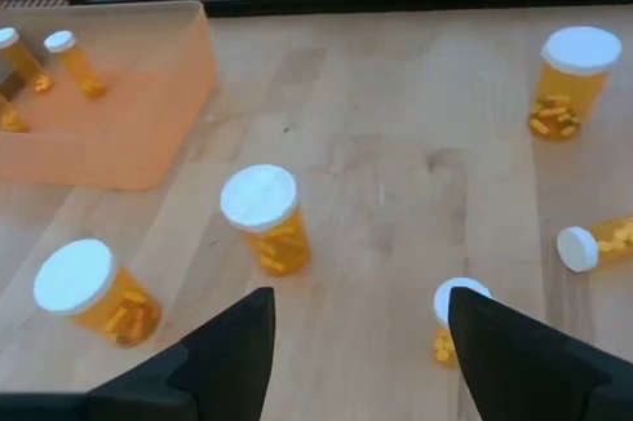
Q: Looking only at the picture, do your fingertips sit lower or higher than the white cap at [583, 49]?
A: lower
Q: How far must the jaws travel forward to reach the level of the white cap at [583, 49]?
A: 19.9 centimeters
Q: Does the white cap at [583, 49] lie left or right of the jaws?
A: right
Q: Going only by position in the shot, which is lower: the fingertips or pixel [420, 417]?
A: pixel [420, 417]
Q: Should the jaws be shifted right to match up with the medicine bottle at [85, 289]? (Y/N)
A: N
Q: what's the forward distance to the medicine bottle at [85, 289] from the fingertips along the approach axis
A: 9.9 centimeters
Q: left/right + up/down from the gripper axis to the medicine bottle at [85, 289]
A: 13.8 centimeters to the left; 4.7 centimeters down
